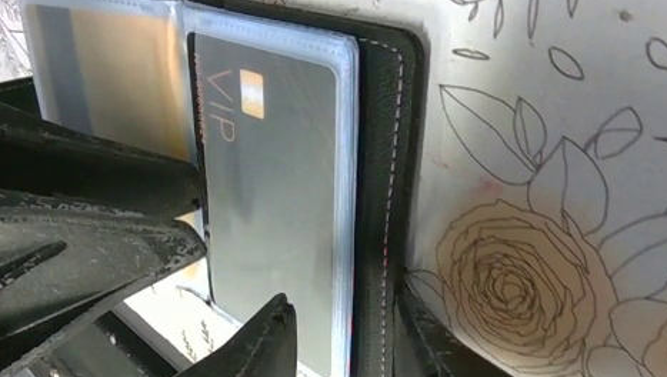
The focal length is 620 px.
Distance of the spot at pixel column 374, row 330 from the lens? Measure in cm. 15.5 cm.
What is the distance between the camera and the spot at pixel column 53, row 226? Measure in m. 0.155 m.
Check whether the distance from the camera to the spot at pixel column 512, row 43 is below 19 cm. Yes.
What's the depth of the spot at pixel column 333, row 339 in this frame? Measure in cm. 16.1 cm.
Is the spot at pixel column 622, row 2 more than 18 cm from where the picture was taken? No.
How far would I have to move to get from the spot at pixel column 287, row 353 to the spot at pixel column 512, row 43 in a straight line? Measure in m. 0.073 m.
